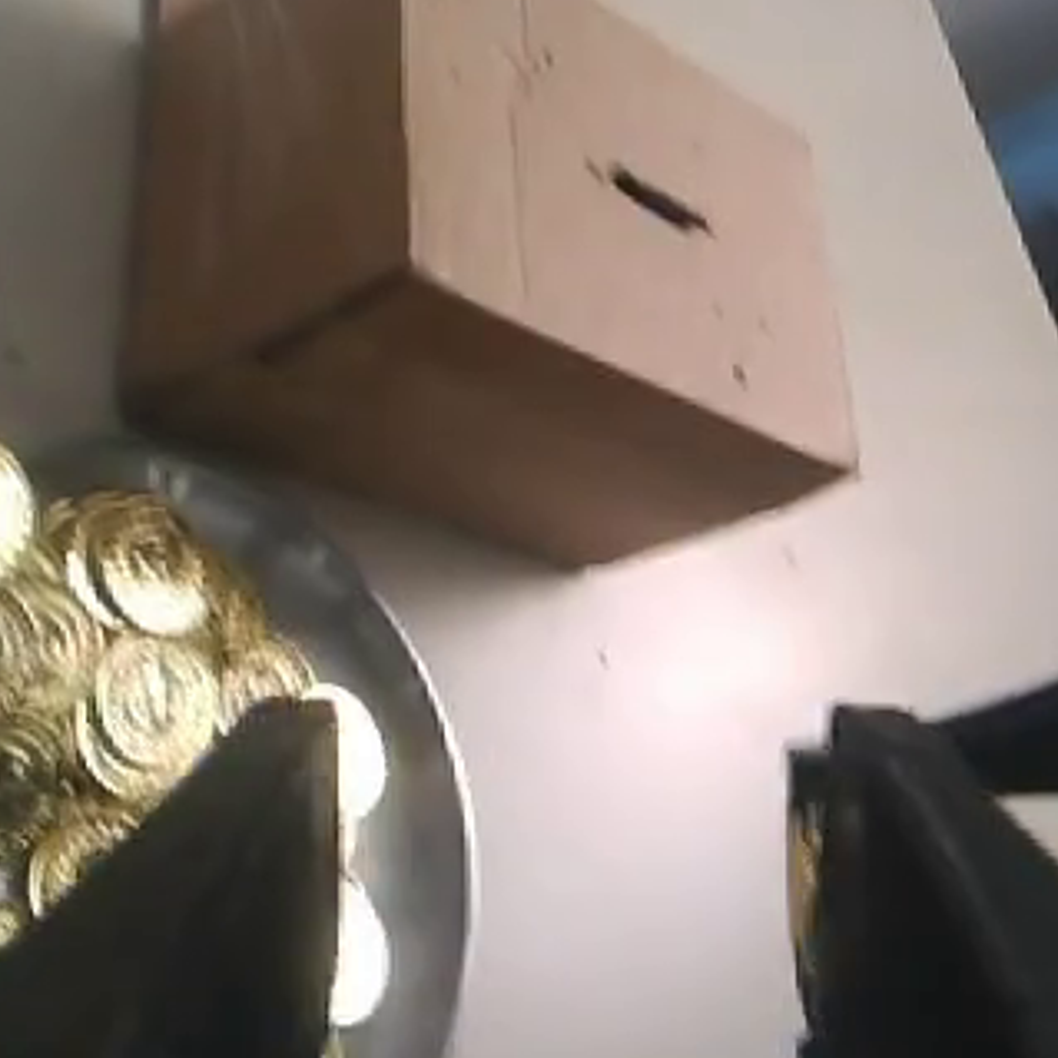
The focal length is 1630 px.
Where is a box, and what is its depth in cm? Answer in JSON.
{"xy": [495, 197], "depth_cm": 40.2}
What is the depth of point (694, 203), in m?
0.478
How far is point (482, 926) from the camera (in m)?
0.454
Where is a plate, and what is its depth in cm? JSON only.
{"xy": [419, 794], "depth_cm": 44.1}
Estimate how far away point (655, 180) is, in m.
0.464
